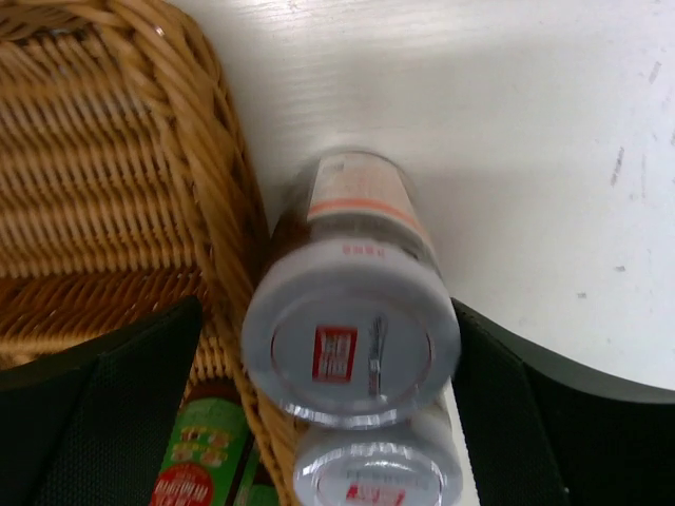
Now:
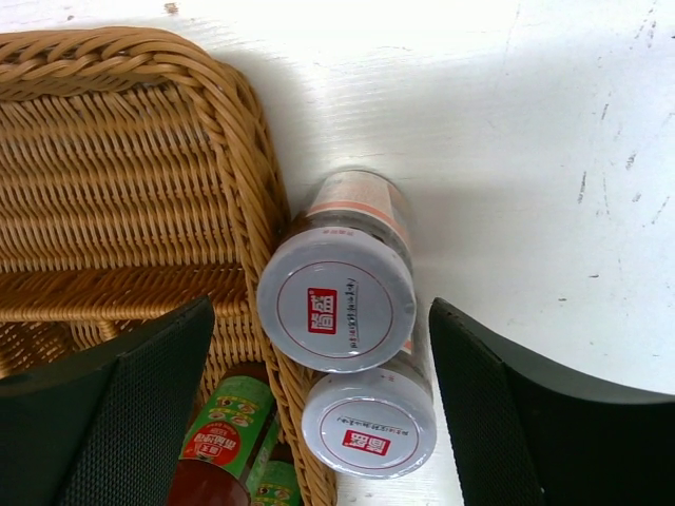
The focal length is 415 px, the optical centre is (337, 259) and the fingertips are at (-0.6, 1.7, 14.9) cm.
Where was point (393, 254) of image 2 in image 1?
[436, 279]
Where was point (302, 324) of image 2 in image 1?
[304, 370]
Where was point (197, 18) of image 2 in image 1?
out of view
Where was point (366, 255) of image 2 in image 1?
[400, 283]
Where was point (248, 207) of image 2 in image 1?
[208, 203]
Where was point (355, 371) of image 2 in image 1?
[369, 422]
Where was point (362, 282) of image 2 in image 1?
[392, 318]
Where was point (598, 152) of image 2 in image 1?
[640, 123]
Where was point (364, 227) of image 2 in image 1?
[390, 238]
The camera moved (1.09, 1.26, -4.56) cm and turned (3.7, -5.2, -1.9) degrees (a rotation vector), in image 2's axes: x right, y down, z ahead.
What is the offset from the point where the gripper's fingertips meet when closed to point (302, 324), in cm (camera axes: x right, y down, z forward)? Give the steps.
In image 1: (304, 370)
Lens distortion: small
Without the rotation = (304, 370) rotated by (-3.7, 5.2, 1.9) degrees = (337, 398)
Disparity in y = 398 − 324 = 74 px
Pixels from centre = 398 − 259 = 139 px
Depth = (focal length × move down − pixels from centre × move ahead) / disparity = (415 × 1.26 − 139 × (-4.56)) / 74 = (522.9 − (-633.84)) / 74 = 1156.74 / 74 = 15.6 cm
Right of the camera = (x − centre x) × depth / focal length = (302 − 337) × 15.6 / 415 = -1.3 cm
Down from the camera = (y − centre y) × depth / focal length = (324 − 259) × 15.6 / 415 = 2.4 cm
From the fingertips = (right, down, depth) − fingertips = (-1.3, 2.4, 15.6) − (-0.6, 1.7, 14.9) = (-0.7, 0.7, 0.7) cm
Between the fingers? maybe
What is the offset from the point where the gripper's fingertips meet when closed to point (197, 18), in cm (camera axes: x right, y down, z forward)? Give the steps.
In image 1: out of view, so can't triangulate
Depth ≈ 20.2 cm
Right of the camera ≈ -6.9 cm
Down from the camera ≈ -11.9 cm
From the fingertips = (right, down, depth) − fingertips = (-6.9, -11.9, 20.2) − (-0.6, 1.7, 14.9) = (-6.3, -13.6, 5.3) cm
Between the fingers? no
